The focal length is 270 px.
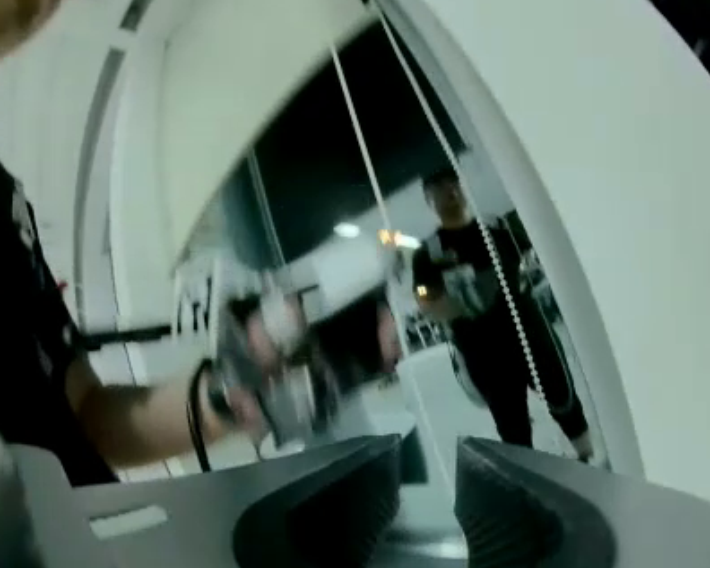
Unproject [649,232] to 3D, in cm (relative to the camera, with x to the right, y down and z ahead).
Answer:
(10.1, -2.2, 5.8)

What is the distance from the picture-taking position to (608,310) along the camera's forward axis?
0.070 meters

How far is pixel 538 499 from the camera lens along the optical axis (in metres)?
0.042

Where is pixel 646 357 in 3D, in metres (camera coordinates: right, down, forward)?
(0.105, 0.026, 0.060)

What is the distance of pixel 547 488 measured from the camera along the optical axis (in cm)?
4.4

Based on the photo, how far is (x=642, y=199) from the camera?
0.195 feet

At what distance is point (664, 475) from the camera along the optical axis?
4.7 cm

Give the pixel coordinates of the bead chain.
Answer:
(506, 296)

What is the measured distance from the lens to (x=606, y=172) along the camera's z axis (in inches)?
2.66

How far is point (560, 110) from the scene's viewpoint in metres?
0.076

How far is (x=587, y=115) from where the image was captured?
70 mm
